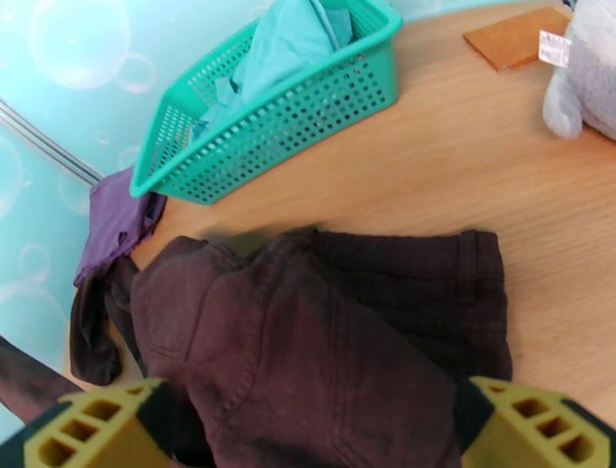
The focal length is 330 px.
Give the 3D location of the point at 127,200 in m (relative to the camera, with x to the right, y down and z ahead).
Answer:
(-0.341, -0.075, 0.508)

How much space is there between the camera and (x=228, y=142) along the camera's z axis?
0.31 m

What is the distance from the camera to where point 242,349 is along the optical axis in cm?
19.3

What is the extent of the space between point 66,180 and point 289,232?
2.571ft

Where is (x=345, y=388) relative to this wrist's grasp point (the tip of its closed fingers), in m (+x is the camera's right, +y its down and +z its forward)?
(0.015, 0.036, 0.084)

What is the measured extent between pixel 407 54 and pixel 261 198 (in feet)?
0.86

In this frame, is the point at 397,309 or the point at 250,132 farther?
the point at 250,132

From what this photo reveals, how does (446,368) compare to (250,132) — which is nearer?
(446,368)

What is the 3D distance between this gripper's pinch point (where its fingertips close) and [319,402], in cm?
9.5

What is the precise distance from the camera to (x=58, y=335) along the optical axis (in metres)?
0.57

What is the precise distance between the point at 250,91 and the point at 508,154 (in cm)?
27.3

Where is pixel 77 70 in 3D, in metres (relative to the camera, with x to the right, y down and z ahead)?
(-0.503, -0.362, 0.449)

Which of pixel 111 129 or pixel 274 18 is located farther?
pixel 111 129

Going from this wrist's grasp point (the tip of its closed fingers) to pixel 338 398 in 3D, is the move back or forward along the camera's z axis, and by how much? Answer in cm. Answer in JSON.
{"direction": "forward", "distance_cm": 8.2}

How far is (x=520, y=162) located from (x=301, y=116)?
0.21m

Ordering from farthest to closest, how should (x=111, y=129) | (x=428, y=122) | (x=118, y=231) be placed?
(x=111, y=129) → (x=118, y=231) → (x=428, y=122)

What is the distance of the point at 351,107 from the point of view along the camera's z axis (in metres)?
0.31

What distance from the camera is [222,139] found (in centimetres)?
29.6

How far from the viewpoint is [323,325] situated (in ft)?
0.64

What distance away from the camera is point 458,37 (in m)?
0.32

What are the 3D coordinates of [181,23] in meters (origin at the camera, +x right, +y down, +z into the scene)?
(-0.230, -0.373, 0.414)

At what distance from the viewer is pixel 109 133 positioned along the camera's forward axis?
0.63m

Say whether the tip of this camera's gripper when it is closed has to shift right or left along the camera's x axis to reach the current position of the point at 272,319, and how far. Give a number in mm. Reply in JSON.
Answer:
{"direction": "left", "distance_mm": 29}

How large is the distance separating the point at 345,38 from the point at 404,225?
238 millimetres

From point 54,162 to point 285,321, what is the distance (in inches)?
34.38

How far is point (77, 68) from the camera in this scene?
1.462 feet

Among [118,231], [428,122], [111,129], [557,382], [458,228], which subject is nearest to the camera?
[557,382]
